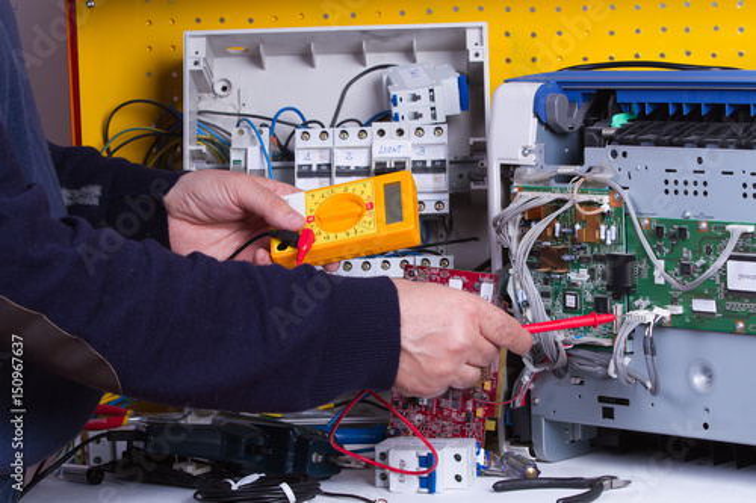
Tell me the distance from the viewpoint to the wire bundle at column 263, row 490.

104.6 centimeters

